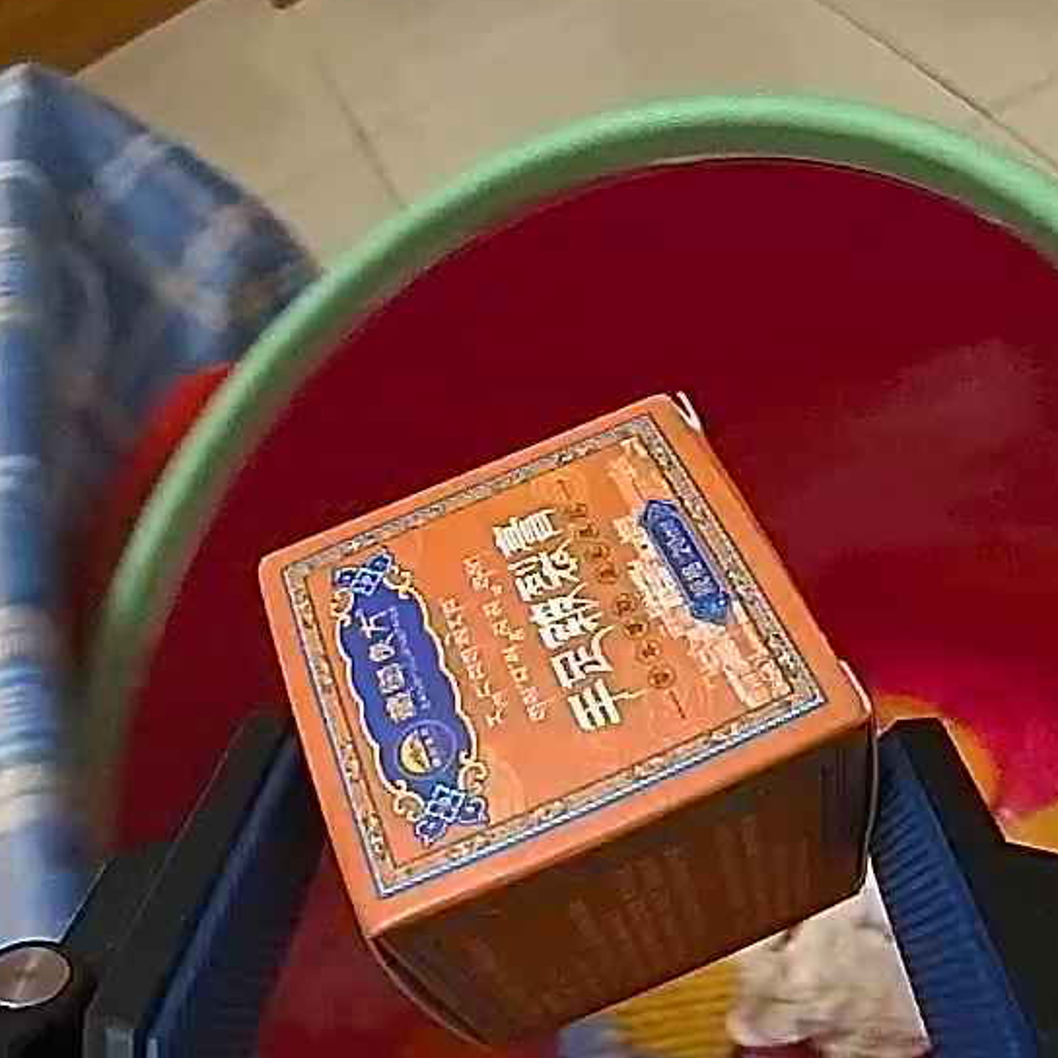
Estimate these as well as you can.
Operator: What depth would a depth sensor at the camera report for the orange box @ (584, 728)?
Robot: 0.100 metres
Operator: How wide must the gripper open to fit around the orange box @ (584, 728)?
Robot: 0.046 metres
